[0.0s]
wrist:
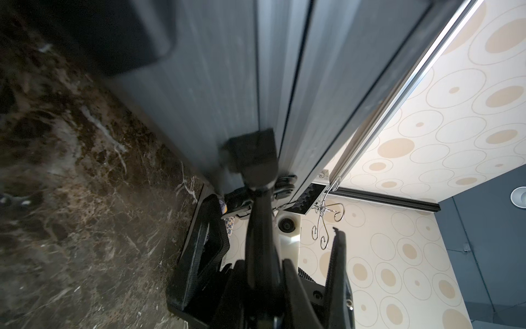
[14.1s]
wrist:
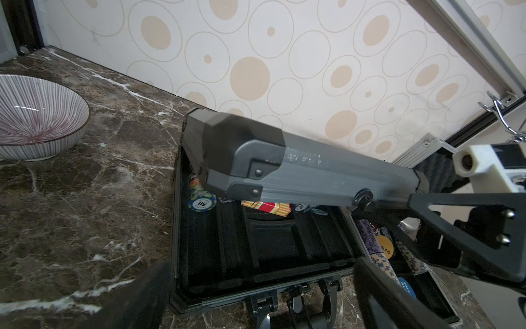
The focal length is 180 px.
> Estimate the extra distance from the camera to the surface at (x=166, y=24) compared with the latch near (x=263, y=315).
18.0 cm
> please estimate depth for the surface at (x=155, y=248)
23.3 cm
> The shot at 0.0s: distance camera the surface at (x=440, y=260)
77.0 cm
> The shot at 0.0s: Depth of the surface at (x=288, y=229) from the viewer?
22.3 cm
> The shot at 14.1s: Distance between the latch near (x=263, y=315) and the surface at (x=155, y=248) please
15.1 cm
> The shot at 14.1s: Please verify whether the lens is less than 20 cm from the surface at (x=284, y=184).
yes
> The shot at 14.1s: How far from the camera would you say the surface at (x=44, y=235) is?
19.4 cm
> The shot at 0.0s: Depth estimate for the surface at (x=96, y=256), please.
14.5 cm
